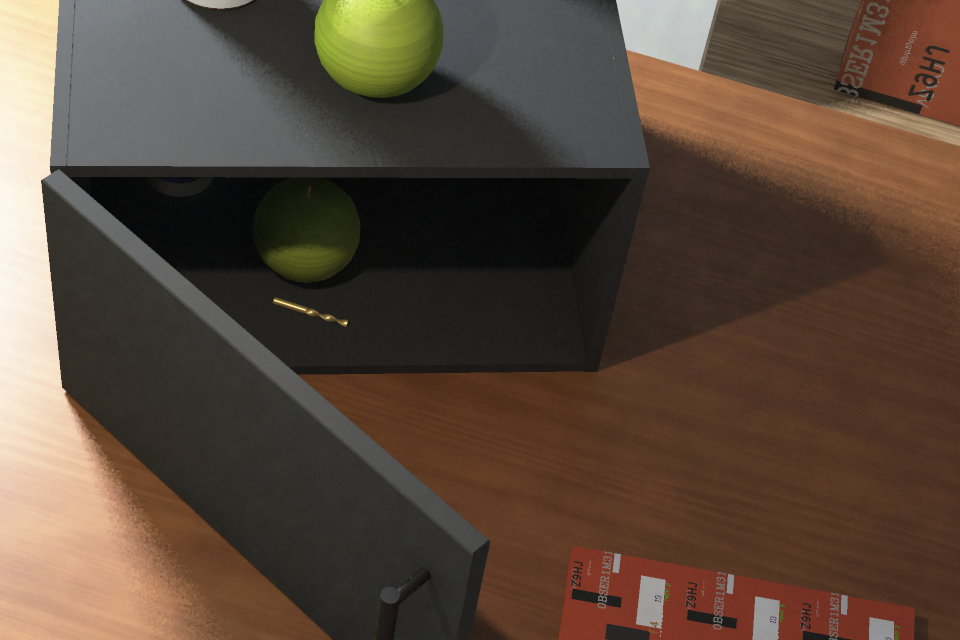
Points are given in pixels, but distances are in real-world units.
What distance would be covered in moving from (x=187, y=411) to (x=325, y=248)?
0.20 metres

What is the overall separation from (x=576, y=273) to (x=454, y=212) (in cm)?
11.2

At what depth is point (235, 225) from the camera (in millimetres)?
1445

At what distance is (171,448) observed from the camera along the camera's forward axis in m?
1.26

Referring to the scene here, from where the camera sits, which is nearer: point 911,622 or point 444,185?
point 911,622

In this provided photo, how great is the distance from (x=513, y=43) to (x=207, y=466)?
0.35 metres

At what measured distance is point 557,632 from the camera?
1270 millimetres

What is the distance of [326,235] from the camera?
4.492 feet

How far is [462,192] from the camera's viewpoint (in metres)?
1.49

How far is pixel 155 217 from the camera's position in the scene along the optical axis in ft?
4.73

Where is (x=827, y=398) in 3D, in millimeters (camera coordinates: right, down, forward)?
(254, 57, 1416)

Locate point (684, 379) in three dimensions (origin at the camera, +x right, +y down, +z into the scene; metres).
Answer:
(0.149, 0.043, 1.412)

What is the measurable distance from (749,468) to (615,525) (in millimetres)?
112

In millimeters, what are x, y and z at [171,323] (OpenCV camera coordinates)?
(-185, 2, 1158)

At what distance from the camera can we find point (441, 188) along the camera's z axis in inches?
58.69

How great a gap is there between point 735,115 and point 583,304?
10.85 inches

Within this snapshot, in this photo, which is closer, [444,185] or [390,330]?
[390,330]

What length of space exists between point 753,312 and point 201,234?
1.370 ft

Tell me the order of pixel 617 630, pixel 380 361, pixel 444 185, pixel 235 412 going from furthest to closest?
1. pixel 444 185
2. pixel 380 361
3. pixel 617 630
4. pixel 235 412

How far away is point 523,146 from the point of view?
4.068 feet

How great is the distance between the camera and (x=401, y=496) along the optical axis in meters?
1.07

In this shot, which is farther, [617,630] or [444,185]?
[444,185]

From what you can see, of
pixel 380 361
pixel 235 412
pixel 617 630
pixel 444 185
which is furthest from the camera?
pixel 444 185
